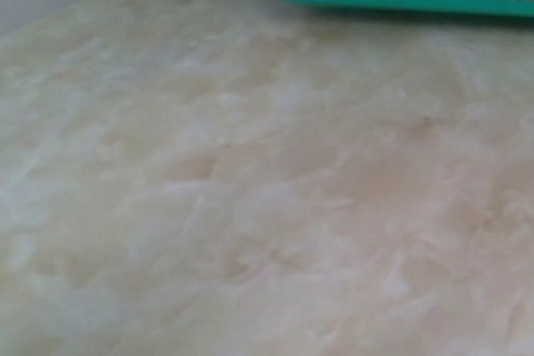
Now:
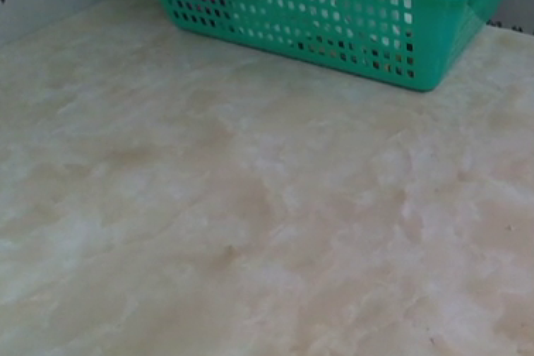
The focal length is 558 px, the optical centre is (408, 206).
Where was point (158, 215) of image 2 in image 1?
[361, 85]
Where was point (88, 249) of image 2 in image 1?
[303, 107]
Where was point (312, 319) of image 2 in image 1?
[506, 186]
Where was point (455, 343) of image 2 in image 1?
out of view
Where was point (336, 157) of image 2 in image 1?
[522, 49]
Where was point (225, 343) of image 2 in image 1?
[428, 196]
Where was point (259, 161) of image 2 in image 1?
[449, 47]
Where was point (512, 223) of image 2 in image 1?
out of view
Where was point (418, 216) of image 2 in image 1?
out of view
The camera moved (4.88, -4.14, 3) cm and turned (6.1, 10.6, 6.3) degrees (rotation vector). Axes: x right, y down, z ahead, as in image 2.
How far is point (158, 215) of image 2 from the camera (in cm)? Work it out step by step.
In image 1: (361, 85)
Lens distortion: small
With the camera's turn undone = (361, 85) rotated by (-6.1, -10.6, -6.3) degrees = (246, 155)
Disparity in x = 246 - 158 = 88 px
Pixels from centre = 246 - 408 = -162 px
Depth = (focal length * move right - pixels from centre * move ahead) / disparity = (558 * 4.88 - (-162) * 3) / 88 = (2723.04 - (-486)) / 88 = 3209.04 / 88 = 36.5 cm
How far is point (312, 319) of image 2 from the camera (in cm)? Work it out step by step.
In image 1: (506, 186)
Lens distortion: small
With the camera's turn undone = (506, 186) rotated by (-6.1, -10.6, -6.3) degrees = (402, 241)
Disparity in x = 402 - 312 = 90 px
Pixels from centre = 402 - 408 = -6 px
Depth = (focal length * move right - pixels from centre * move ahead) / disparity = (558 * 4.88 - (-6) * 3) / 90 = (2723.04 - (-18)) / 90 = 2741.04 / 90 = 30.5 cm
